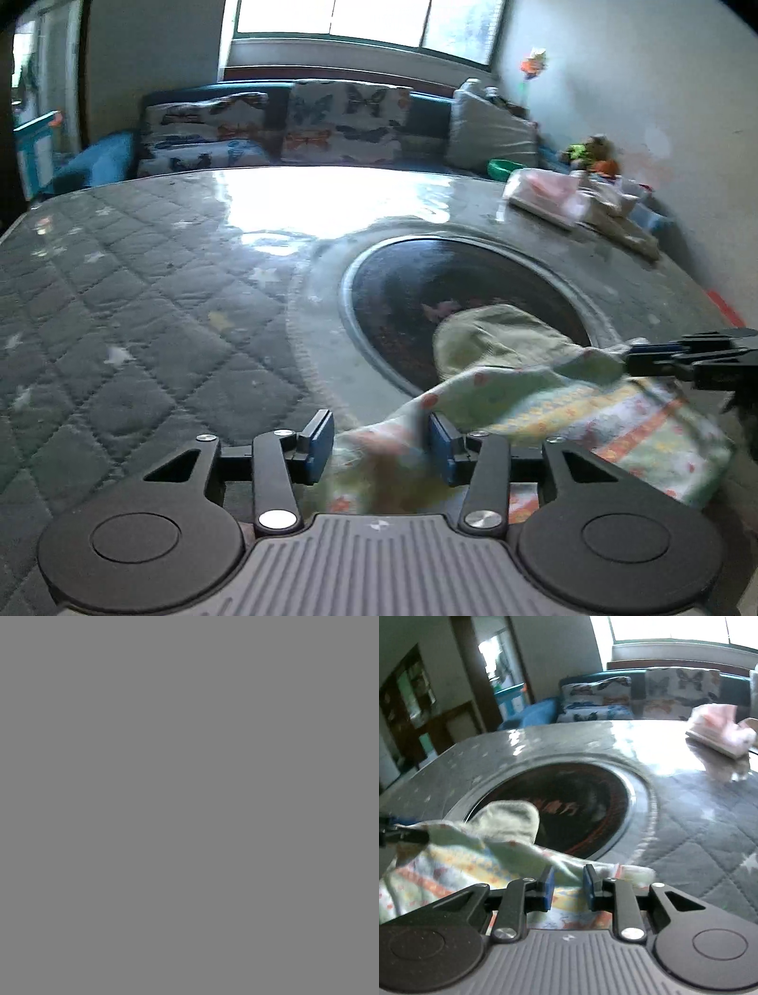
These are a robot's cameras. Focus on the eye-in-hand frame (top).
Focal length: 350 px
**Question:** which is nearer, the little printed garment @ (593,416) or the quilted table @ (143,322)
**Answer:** the little printed garment

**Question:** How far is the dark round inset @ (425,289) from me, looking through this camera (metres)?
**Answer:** 0.299m

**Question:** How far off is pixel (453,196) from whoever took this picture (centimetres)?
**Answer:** 48.0cm

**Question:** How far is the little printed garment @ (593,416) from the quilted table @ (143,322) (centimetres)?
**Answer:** 30.8cm

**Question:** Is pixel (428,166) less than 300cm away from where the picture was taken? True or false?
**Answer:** true

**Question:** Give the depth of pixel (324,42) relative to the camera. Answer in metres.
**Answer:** 1.747m

